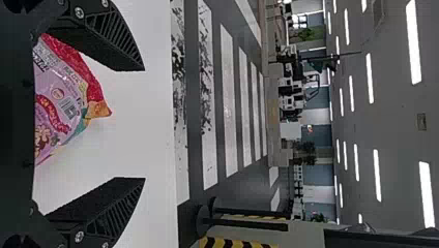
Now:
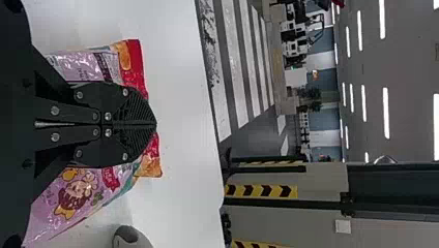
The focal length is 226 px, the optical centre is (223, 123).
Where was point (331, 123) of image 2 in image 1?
[326, 179]
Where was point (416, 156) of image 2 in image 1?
[406, 223]
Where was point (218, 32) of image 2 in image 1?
[215, 84]
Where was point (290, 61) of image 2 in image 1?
[286, 114]
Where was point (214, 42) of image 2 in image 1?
[210, 93]
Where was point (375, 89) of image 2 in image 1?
[366, 149]
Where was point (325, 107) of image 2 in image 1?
[320, 162]
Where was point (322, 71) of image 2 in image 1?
[317, 126]
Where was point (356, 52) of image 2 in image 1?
[349, 112]
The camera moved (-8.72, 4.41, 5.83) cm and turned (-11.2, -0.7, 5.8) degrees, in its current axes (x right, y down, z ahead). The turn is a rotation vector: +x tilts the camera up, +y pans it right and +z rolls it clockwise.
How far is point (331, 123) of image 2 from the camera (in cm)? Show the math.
Same point in image 1: (326, 179)
Lens distortion: small
Without the rotation = (326, 179) rotated by (11.2, 0.7, -5.8) degrees = (330, 123)
Parallax in x = 330 - 331 = -1 px, too small to triangulate
Estimated depth: about 1406.2 cm
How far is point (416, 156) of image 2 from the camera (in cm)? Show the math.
Same point in image 1: (406, 223)
Lens distortion: small
Without the rotation = (406, 223) rotated by (11.2, 0.7, -5.8) degrees = (407, 157)
Parallax in x = 407 - 416 = -9 px, too small to triangulate
Estimated depth: about 401.6 cm
